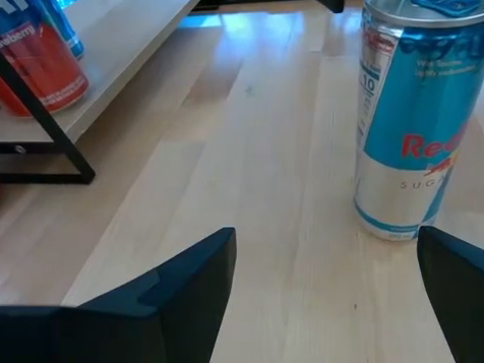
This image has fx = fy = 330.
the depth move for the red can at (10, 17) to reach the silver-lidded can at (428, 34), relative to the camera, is closer
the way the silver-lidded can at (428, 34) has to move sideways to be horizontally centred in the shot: left.
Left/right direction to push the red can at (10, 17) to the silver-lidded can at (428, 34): right.
